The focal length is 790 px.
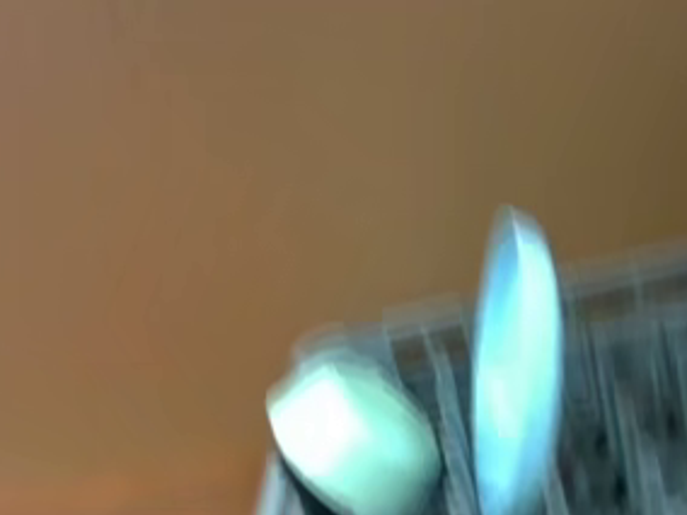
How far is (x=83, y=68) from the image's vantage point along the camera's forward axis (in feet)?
1.877

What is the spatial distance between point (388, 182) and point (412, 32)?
11.0 cm

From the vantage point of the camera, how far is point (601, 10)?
53.6 cm

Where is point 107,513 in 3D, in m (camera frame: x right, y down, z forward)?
(-0.203, 0.222, 0.676)

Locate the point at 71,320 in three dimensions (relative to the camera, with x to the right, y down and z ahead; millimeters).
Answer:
(-224, 53, 655)

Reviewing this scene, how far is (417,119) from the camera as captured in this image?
1.878ft

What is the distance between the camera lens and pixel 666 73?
550 mm

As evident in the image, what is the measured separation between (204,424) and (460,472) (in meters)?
0.282

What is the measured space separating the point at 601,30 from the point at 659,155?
10.4 cm

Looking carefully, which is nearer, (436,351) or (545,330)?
(545,330)

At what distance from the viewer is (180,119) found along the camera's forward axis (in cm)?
58.3

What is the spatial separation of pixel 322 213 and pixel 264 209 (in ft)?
0.146

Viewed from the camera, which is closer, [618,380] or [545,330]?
[545,330]

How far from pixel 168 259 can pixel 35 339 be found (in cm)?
14.2

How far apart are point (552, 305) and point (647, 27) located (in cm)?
24.9

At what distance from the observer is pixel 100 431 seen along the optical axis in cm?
69.8

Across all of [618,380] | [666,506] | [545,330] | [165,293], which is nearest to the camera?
[545,330]

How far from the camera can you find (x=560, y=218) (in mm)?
596

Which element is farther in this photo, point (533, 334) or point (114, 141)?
point (114, 141)

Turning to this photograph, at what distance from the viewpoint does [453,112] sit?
1.865 feet

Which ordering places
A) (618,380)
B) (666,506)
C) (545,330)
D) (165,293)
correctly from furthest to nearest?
(165,293) > (618,380) > (666,506) > (545,330)

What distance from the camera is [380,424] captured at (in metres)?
0.489

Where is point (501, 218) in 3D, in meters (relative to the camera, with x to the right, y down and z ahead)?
(0.122, -0.029, 0.598)
